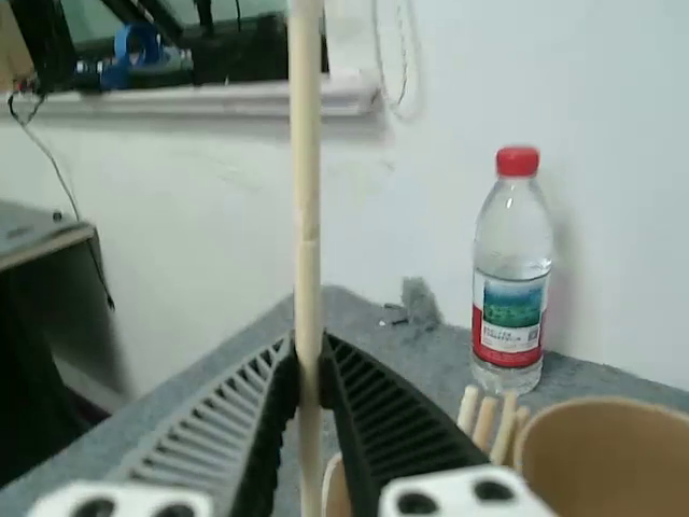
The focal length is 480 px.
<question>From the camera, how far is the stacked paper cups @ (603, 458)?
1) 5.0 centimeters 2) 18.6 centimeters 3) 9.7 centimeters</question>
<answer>2) 18.6 centimeters</answer>
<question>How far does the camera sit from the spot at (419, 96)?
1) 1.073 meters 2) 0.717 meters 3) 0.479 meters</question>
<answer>3) 0.479 meters</answer>
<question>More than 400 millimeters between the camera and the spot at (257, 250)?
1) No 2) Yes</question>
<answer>2) Yes</answer>
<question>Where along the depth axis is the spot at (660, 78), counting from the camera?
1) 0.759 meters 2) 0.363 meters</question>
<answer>2) 0.363 meters</answer>
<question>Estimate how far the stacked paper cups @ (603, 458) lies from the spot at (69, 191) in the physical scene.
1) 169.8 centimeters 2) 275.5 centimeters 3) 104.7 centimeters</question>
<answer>3) 104.7 centimeters</answer>
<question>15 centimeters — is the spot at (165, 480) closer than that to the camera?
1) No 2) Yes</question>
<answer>2) Yes</answer>
